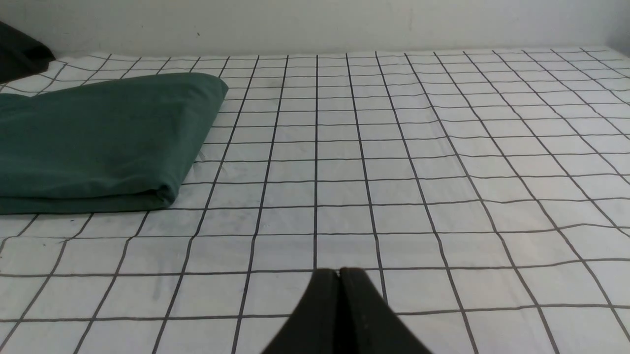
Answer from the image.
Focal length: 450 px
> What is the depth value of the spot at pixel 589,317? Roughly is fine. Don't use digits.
Eleven inches
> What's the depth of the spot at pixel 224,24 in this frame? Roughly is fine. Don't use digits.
Twenty-seven inches
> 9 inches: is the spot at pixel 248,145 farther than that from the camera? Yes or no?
Yes
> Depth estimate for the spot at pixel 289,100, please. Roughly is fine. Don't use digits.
Twenty-two inches
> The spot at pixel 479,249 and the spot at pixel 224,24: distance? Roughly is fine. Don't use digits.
Twenty-one inches
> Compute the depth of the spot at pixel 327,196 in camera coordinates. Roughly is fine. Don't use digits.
Fifteen inches
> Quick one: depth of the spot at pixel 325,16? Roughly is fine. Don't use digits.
Twenty-seven inches
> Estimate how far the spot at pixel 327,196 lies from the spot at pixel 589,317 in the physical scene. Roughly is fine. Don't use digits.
Eight inches
